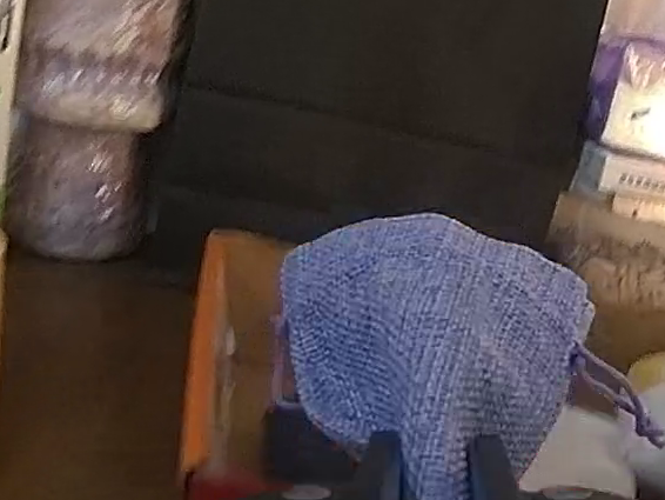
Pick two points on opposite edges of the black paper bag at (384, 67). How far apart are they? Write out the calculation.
True size ≈ 26.2 cm
Opposite edges: (186, 18), (583, 117)
Apparent size = √((583 - 186)² + (117 - 18)²) = 409 px
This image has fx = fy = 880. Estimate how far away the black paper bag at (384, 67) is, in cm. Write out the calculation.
Depth = focal length · true size / apparent size = 880 · 26.2 / 409 = 56.4 cm
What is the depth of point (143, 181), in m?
0.573
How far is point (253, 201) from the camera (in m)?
0.561
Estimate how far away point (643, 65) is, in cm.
54.3
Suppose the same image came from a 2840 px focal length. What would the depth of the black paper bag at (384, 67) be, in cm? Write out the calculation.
Depth = focal length · true size / apparent size = 2840 · 26.2 / 409 = 181.9 cm
